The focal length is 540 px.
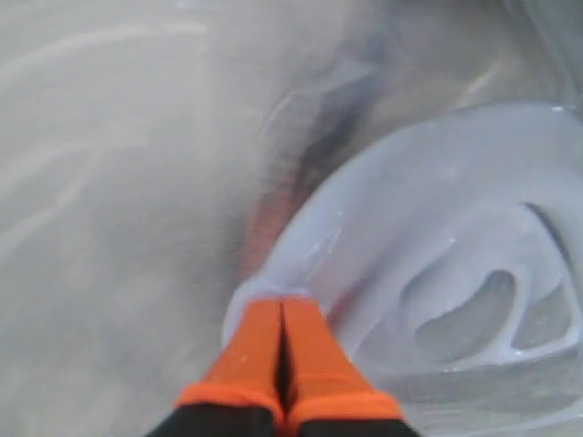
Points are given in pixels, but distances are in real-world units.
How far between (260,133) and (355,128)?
0.067 ft

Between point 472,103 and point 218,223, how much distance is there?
2.37 inches

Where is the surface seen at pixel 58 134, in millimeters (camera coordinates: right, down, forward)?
(-51, -18, 116)

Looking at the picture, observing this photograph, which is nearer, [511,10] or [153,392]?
[511,10]

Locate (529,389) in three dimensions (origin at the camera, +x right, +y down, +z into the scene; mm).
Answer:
(55, 40, 129)

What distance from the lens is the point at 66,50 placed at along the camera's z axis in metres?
0.11

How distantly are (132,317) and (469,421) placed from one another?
8.4 cm

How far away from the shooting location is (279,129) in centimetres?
11.5

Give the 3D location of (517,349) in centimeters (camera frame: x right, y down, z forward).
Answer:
(5.2, 3.0, 12.7)

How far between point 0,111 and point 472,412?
12.7 centimetres

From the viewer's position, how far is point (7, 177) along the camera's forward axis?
0.12 m

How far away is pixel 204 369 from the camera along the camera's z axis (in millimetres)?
132

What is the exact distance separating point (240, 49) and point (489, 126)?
0.05m

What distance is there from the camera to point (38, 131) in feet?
0.38

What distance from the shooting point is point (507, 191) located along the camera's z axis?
11.6 centimetres

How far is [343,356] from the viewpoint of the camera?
0.09 meters

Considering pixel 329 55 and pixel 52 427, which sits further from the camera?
pixel 52 427

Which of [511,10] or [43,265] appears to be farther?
[43,265]

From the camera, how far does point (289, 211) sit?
4.74 inches

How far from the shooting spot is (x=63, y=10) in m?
0.11
